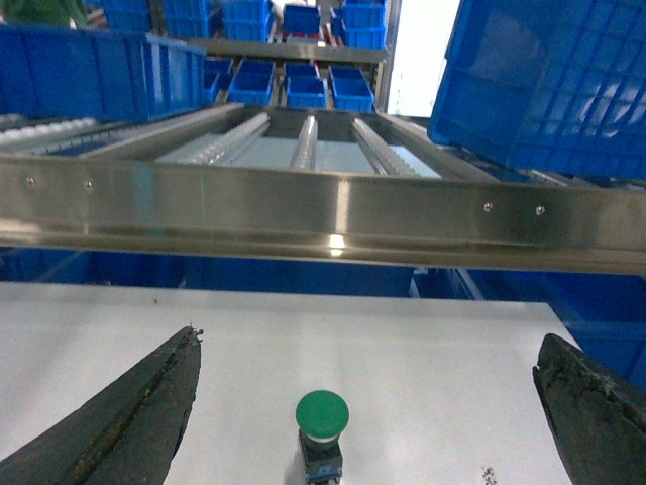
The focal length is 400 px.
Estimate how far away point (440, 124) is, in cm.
63.5
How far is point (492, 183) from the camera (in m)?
0.41
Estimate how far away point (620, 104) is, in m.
0.46
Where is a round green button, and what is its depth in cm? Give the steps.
Location: (321, 409)
Endpoints: (296, 414), (348, 414)
Size in the image = 348 − 296 = 52 px
Actual size ≈ 3.6 cm
Depth = focal length × actual size ÷ size in the image = 400 × 3.6 ÷ 52 = 27.7 cm
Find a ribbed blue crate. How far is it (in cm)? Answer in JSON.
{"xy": [541, 90], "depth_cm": 44.2}
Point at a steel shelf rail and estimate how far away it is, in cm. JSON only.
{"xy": [57, 201], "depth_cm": 41.3}
